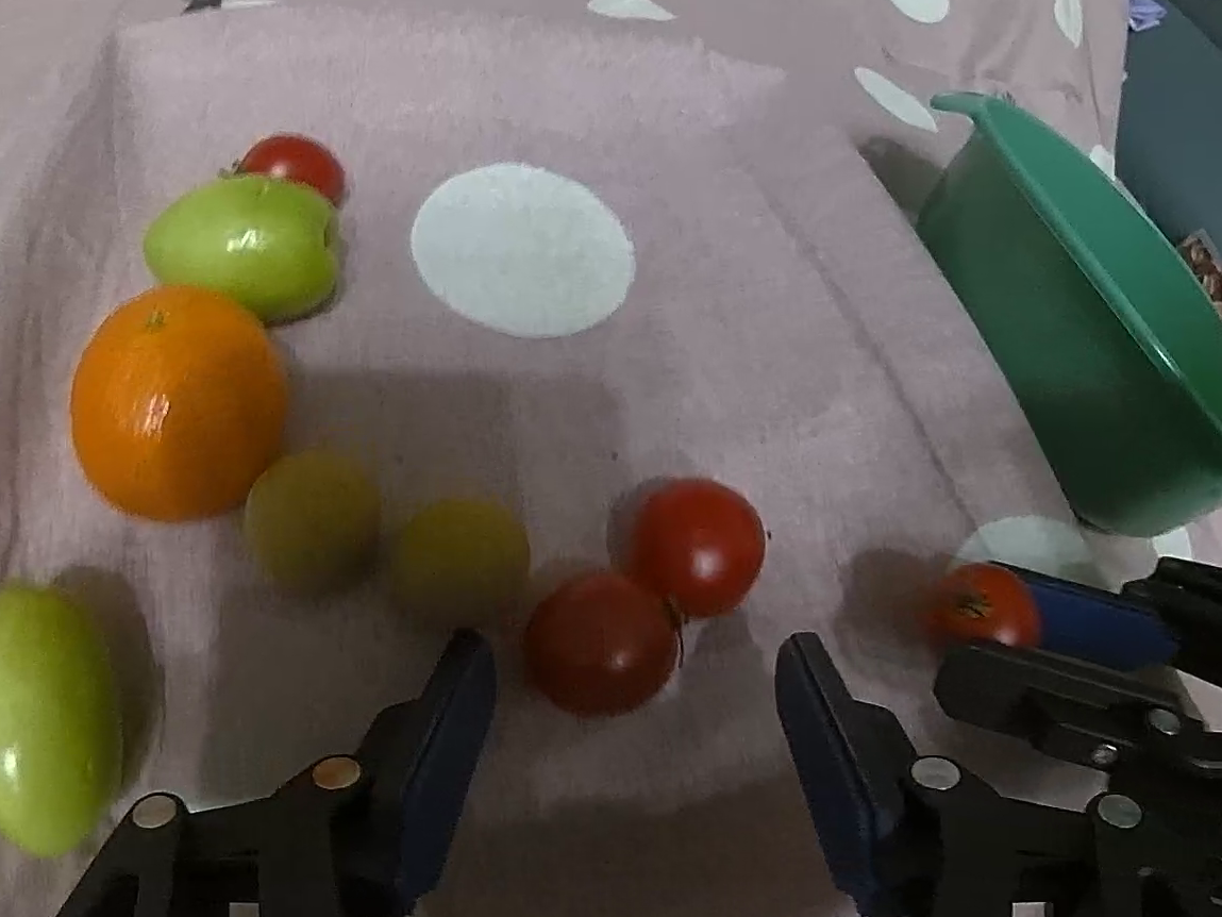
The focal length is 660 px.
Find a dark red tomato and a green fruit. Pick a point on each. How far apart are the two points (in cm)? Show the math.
Dark red tomato: at (699, 539), depth ≈ 13.0 cm
Green fruit: at (250, 242), depth ≈ 12.0 cm
Gap in the image plane ≈ 11.7 cm
Depth gap = 13.0 − 12.0 = 1.0 cm
Total distance = √(gap in the image plane² + depth gap²) = √(11.7² + 1.0²) = 11.7 cm
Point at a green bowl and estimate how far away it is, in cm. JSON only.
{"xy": [1136, 390], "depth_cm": 15.2}
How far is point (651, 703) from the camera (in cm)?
13.3
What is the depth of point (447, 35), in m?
0.185
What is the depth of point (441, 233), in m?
0.175
